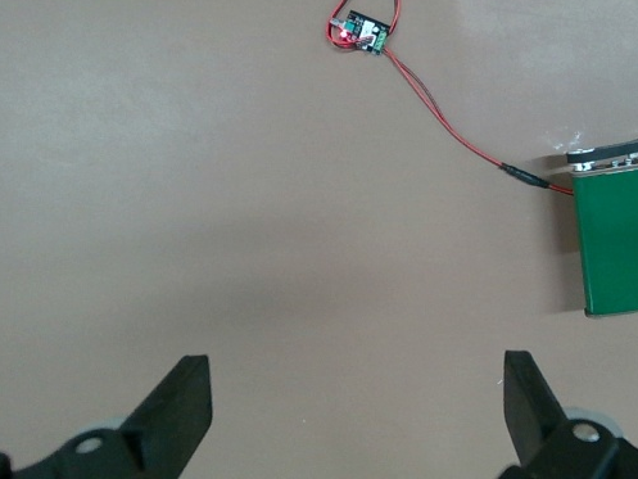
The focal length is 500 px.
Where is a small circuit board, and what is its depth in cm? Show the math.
Position in the image: (366, 30)
Edges: (343, 24), (384, 41)
Size in the image = √((384 − 343)² + (41 − 24)²) = 44 px
Physical size ≈ 5.0 cm
Distance from the camera = focal length × physical size ÷ size in the image = 500 × 5.0 ÷ 44 = 56.8 cm
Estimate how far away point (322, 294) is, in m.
0.60
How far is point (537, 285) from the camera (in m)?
0.59
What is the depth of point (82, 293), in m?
0.61
